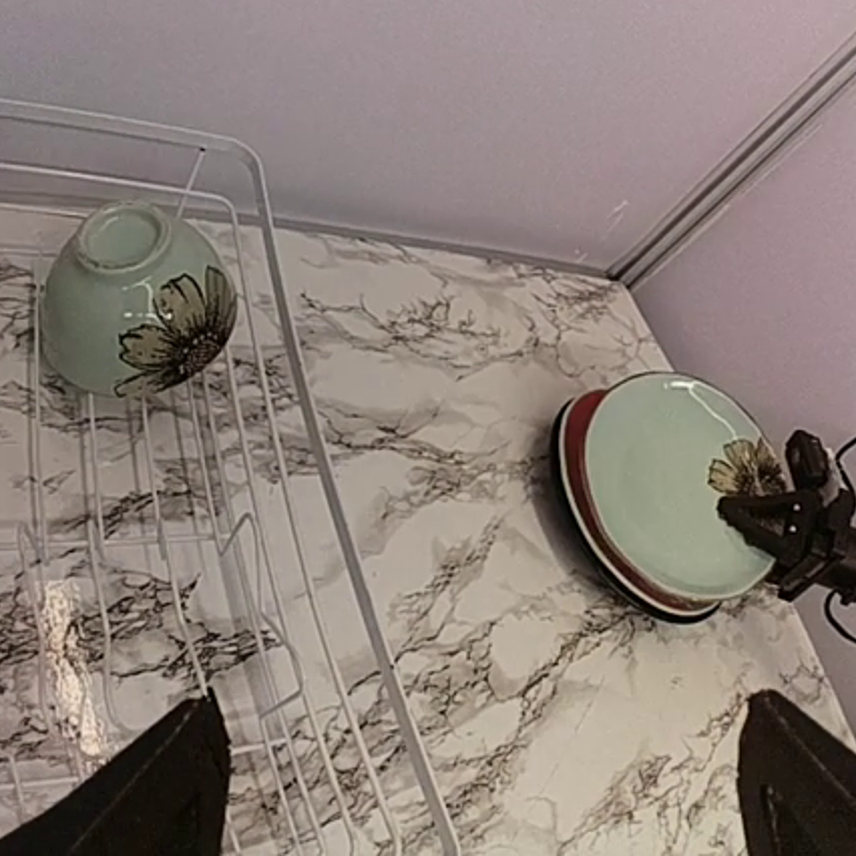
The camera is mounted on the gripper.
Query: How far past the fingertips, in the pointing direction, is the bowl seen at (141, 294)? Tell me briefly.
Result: The gripper's remaining advance to be level with the bowl seen at (141, 294) is 24 centimeters.
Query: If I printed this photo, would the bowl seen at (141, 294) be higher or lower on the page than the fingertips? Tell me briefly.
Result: In the photo, the bowl seen at (141, 294) appears higher than the fingertips.
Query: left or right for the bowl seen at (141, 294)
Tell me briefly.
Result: To bring the tool in line with the bowl seen at (141, 294), nudge it left.
